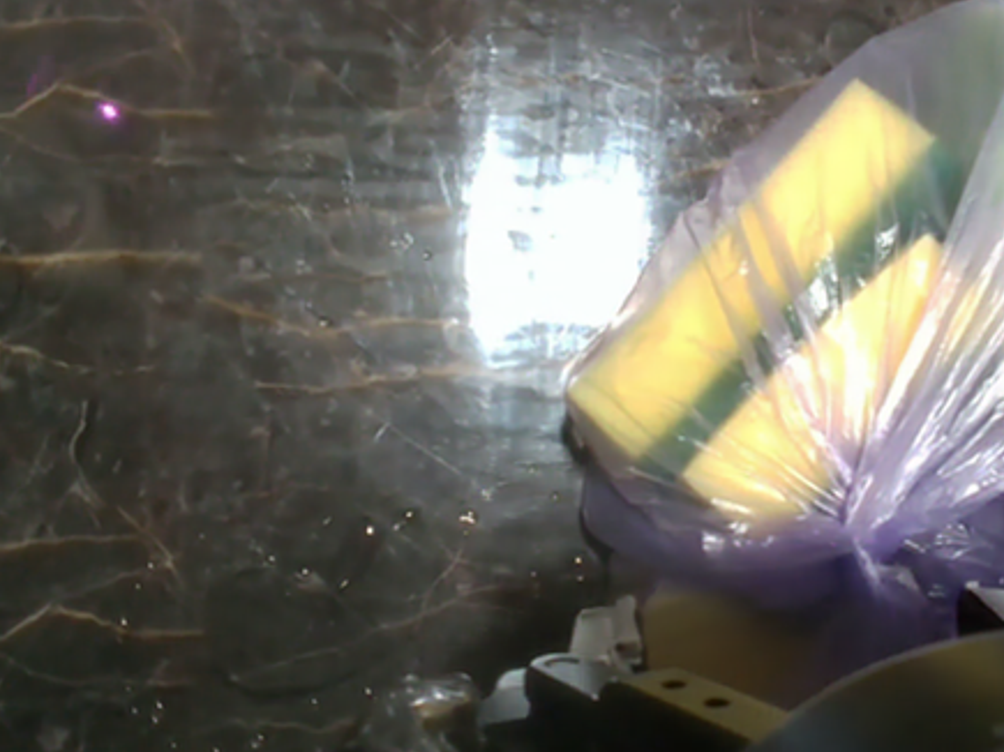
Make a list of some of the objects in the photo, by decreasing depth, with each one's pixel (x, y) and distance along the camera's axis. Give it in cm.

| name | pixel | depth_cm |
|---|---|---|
| yellow green sponge | [857, 185] | 23.2 |
| yellow green sponge | [776, 455] | 20.6 |

